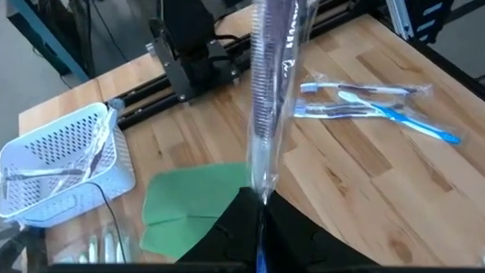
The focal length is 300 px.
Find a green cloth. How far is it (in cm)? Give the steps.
Pixel: (191, 193)
Edges: (143, 249), (214, 164)
Size in pixels = sqrt((214 - 143)^2 + (249 - 164)^2) = 111 px
Real size ≈ 16.9 cm
Depth = focal length * real size / size in pixels = 300 * 16.9 / 111 = 45.7 cm
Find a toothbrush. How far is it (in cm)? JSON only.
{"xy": [417, 125], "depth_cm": 44.7}
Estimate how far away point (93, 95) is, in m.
0.624
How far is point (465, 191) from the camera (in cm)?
39.4
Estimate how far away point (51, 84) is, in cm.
208.0
